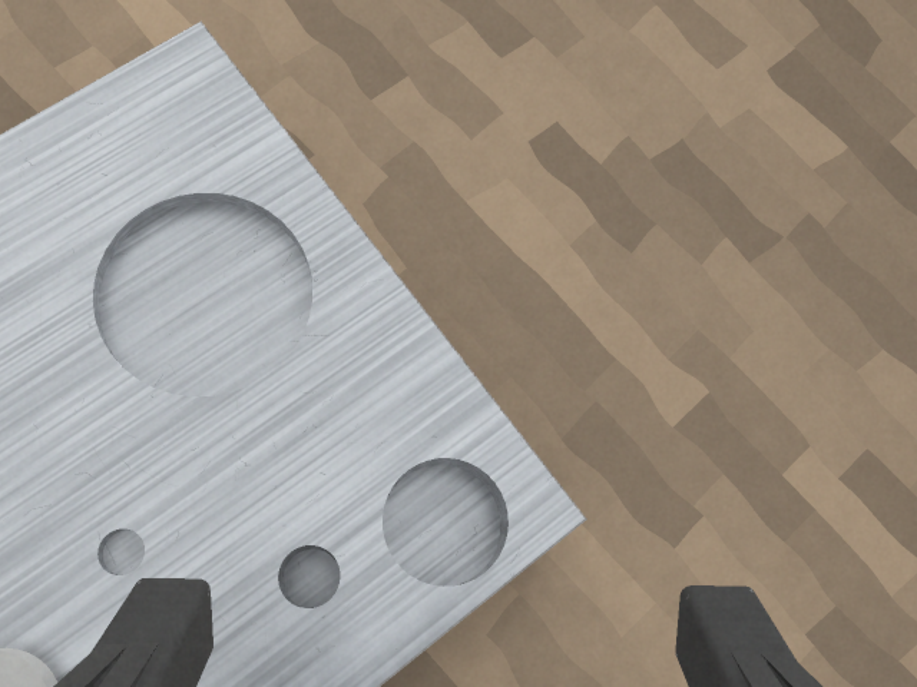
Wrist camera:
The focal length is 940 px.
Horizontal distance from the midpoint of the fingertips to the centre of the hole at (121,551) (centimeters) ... 6
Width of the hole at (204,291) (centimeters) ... 5
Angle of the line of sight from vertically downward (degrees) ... 17
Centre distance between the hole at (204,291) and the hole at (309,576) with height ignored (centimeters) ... 7
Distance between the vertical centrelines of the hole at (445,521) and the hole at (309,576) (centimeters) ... 3
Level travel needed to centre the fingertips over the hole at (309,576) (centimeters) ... 2
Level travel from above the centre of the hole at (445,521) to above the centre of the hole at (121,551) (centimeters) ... 7
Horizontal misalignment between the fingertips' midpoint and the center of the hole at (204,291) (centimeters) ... 9
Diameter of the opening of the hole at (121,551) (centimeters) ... 1
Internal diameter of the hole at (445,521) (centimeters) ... 3
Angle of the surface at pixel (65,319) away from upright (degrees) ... 90
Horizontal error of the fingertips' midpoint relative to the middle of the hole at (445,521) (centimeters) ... 2
